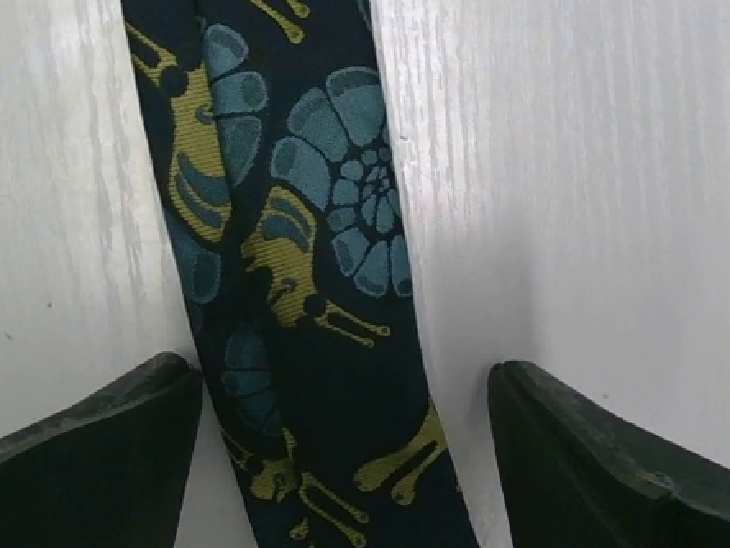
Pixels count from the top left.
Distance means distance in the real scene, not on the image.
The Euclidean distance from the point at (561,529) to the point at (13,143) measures 4.9 in.
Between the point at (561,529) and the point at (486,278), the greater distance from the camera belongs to the point at (486,278).
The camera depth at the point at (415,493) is 5.9 in.
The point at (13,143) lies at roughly 5.6 in from the camera.
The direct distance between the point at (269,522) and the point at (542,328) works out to 2.8 in.
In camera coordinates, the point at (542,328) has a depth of 6.0 in.
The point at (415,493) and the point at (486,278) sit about 1.9 in from each other.
